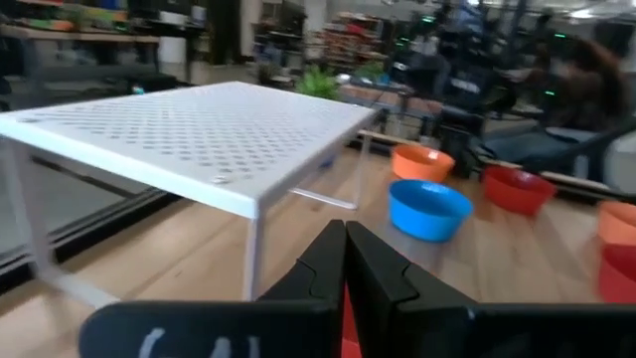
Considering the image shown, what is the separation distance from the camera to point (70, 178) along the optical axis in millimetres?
2117

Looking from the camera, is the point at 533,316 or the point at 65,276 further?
the point at 65,276

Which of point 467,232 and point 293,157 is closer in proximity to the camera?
point 293,157

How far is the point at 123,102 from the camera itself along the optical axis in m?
0.317

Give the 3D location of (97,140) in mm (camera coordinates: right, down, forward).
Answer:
(-154, -28, 221)

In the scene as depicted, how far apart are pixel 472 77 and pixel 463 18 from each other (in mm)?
139

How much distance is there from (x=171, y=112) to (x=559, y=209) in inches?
26.31

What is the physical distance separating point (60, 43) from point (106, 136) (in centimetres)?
364.6

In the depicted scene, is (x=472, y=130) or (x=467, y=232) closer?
(x=467, y=232)

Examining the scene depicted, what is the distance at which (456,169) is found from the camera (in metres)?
0.693

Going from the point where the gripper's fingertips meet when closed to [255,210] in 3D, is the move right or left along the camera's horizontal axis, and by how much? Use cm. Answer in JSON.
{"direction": "left", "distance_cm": 4.6}

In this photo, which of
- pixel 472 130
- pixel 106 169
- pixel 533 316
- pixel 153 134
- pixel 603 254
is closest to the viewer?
pixel 533 316

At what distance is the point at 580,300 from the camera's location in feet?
1.202

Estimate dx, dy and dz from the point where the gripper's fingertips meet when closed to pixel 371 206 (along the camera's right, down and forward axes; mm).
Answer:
(72, 21, 410)

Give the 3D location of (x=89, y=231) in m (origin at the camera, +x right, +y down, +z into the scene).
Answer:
(-0.254, 0.055, 0.351)

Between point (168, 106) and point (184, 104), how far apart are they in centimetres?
2.1

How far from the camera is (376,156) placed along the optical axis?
743mm

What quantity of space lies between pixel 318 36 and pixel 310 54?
258 mm

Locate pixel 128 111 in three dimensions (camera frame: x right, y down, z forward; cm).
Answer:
(-17.5, -6.3, 29.2)

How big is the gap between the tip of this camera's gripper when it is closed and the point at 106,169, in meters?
0.181

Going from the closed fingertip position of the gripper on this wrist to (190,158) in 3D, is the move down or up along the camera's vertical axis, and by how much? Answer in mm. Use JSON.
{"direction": "up", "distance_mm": 34}

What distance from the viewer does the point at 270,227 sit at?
0.431m

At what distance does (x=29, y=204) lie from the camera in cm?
27.1

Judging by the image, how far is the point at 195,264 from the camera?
34.8 centimetres

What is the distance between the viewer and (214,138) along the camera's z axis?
10.05 inches

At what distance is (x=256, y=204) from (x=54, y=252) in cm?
27.6

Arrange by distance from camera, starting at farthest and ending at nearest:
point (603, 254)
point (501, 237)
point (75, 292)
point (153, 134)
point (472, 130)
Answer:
point (472, 130) → point (501, 237) → point (603, 254) → point (75, 292) → point (153, 134)
